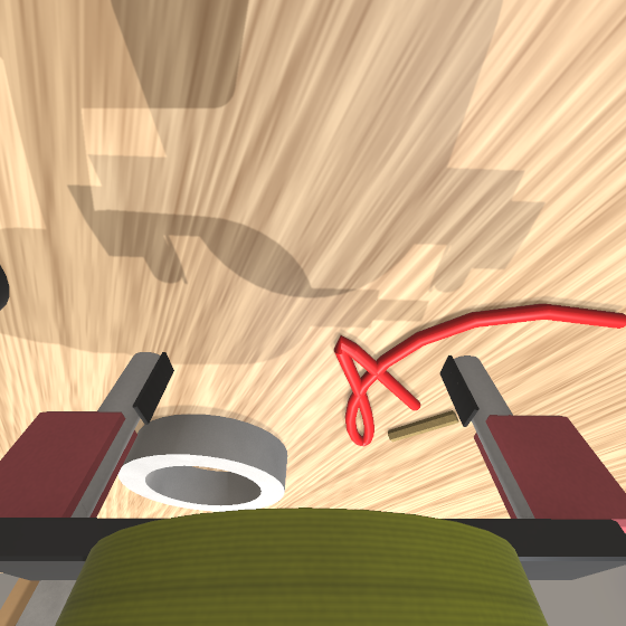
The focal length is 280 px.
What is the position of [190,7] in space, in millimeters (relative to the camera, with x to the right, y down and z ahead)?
(-26, -66, 61)

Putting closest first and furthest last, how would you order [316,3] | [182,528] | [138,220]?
[182,528], [316,3], [138,220]

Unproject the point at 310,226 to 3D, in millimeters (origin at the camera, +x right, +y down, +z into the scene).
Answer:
(-1, -29, 93)

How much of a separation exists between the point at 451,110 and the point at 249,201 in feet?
0.20

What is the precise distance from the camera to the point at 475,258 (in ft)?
0.33

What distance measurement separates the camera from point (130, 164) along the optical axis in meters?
0.08

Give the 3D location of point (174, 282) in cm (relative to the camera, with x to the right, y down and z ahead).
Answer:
(-5.3, -1.2, 10.8)

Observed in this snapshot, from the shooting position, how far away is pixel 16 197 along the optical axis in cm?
8.8

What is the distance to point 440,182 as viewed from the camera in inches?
3.27

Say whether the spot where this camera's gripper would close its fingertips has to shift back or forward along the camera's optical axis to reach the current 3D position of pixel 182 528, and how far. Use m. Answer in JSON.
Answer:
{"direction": "back", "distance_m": 0.062}

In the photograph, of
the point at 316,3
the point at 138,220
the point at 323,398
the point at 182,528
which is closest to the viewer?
the point at 182,528

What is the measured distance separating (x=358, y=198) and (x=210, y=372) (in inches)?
4.37

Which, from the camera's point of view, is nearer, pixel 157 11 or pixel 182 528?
pixel 182 528

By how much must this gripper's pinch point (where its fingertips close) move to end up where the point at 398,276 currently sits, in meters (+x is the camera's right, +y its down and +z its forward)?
(0.034, -0.030, 0.012)

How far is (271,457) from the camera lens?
17.8 centimetres

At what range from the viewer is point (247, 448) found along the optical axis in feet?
0.55

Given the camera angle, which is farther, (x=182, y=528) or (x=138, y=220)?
(x=138, y=220)

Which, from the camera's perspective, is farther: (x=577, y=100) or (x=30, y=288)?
(x=30, y=288)

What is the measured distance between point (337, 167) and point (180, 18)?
0.153 ft

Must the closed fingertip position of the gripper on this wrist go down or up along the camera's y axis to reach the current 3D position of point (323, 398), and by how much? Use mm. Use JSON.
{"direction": "down", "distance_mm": 32}

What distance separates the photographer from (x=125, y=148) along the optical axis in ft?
0.26

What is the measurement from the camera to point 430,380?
5.77 inches

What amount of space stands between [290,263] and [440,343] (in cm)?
7.9

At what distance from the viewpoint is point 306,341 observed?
0.13m

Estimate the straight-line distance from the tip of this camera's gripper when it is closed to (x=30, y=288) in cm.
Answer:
11.5

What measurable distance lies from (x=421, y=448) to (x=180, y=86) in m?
0.23

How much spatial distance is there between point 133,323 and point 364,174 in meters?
0.11
